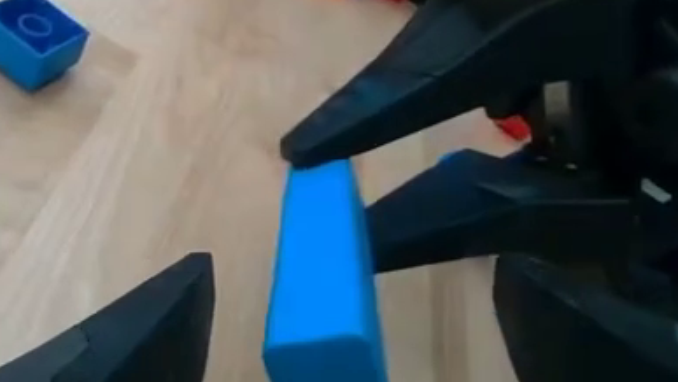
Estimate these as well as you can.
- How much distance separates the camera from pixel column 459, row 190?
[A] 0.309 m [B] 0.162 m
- B
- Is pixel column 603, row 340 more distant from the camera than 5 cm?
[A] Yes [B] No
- A
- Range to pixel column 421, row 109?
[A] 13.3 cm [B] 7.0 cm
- A
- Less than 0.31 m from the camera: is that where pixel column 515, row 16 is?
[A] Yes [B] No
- A
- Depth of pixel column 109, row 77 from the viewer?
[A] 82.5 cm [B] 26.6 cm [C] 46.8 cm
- B
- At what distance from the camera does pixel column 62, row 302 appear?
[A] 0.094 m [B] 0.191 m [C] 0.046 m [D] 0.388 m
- B
